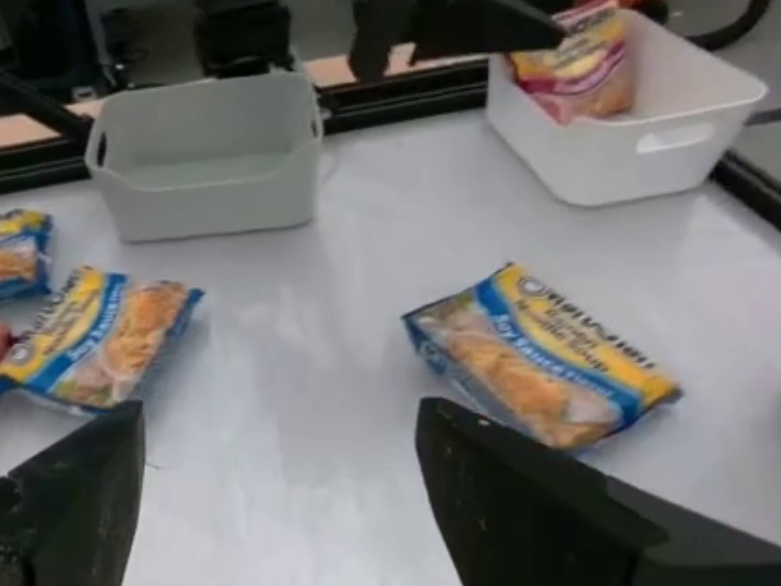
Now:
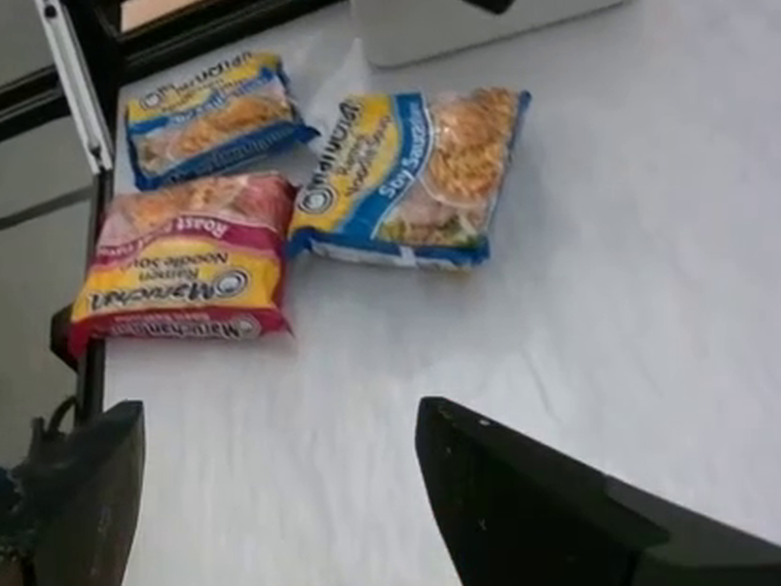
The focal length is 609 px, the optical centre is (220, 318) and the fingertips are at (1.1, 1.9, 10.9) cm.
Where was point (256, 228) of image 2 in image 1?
out of view
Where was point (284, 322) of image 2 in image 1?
out of view
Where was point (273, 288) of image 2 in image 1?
out of view
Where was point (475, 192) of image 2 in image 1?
[131, 367]
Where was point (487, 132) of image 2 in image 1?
[155, 319]
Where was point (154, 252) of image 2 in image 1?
out of view
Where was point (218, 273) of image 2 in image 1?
out of view
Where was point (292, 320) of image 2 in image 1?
out of view
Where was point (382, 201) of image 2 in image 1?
[65, 363]
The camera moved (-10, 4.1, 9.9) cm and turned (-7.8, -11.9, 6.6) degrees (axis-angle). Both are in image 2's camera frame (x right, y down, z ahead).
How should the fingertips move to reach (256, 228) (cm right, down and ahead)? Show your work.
Same point in image 1: out of view, so can't triangulate
Depth ≈ 33.5 cm
Right of the camera = (x - centre x) · depth / focal length = (256 - 220) · 33.5 / 609 = 2.0 cm
Down from the camera = (y - centre y) · depth / focal length = (228 - 318) · 33.5 / 609 = -5.0 cm
From the fingertips = (right, down, depth) - fingertips = (2.0, -5.0, 33.5) - (1.1, 1.9, 10.9) = (0.9, -6.9, 22.6) cm
Between the fingers? no
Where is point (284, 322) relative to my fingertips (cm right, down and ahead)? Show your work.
Same point in image 1: out of view, so can't triangulate
Depth ≈ 30.9 cm
Right of the camera = (x - centre x) · depth / focal length = (284 - 220) · 30.9 / 609 = 3.2 cm
Down from the camera = (y - centre y) · depth / focal length = (322 - 318) · 30.9 / 609 = 0.2 cm
From the fingertips = (right, down, depth) - fingertips = (3.2, 0.2, 30.9) - (1.1, 1.9, 10.9) = (2.1, -1.7, 20.0) cm
Between the fingers? no
